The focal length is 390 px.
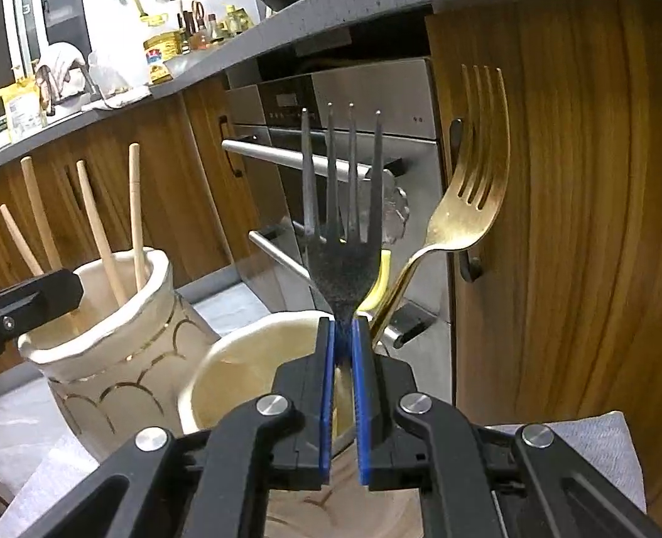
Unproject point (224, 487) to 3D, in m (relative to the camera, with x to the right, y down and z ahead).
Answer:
(-0.019, 0.040, 0.060)

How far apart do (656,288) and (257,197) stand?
29.86 inches

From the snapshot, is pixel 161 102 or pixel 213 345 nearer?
pixel 213 345

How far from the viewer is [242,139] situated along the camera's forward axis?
738 millimetres

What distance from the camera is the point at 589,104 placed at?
0.612 ft

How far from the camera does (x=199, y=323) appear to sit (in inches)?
6.73

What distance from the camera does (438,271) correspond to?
15.87 inches

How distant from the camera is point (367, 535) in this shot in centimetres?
13.7

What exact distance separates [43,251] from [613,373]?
4.618 feet

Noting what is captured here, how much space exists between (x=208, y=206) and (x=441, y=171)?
1.097 meters

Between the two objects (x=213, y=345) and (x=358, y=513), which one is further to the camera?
(x=213, y=345)

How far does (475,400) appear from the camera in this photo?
1.469ft

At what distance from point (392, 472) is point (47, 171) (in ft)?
4.250

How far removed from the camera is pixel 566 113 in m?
0.204

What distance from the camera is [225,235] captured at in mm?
1350

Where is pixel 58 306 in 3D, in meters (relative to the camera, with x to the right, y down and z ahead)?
(-0.114, 0.018, 0.133)

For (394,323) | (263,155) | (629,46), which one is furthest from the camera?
(263,155)

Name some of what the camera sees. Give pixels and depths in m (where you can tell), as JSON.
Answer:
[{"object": "gold-toned metal fork", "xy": [470, 202]}, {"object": "smaller cream ceramic cup", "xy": [244, 364], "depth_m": 0.159}, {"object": "dark grey metal fork", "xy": [344, 269], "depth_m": 0.124}]
